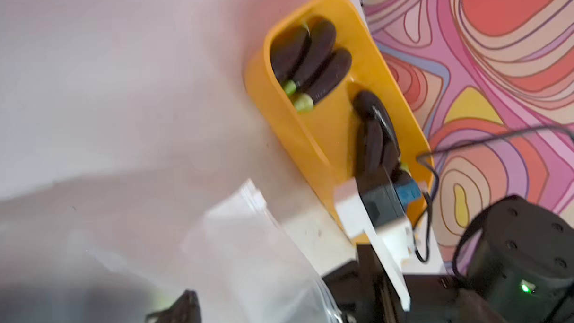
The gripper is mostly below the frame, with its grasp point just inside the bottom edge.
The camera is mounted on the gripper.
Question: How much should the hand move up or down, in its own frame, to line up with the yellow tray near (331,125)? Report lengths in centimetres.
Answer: It's 13.7 cm down.

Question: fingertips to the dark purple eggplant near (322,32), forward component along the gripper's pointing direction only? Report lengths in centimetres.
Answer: About 44.3 cm along the axis.

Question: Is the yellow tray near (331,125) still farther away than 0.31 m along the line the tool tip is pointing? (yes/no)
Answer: Yes

